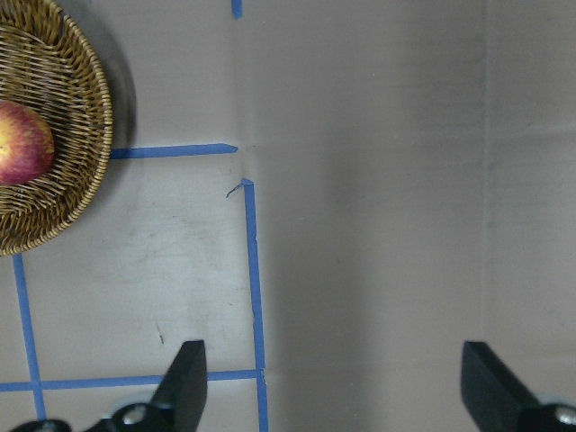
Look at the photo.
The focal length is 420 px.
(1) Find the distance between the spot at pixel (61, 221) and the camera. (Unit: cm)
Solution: about 38.2 centimetres
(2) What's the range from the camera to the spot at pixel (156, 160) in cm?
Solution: about 41.1 centimetres
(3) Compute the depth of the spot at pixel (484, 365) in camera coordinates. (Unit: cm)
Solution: about 12.0 centimetres
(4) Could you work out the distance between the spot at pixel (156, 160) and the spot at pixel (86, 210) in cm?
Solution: about 8.6 centimetres
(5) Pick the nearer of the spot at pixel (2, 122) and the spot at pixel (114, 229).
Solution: the spot at pixel (2, 122)
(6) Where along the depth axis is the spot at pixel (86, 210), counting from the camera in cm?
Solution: about 41.7 centimetres
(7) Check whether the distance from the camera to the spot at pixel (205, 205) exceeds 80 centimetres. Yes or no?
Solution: no
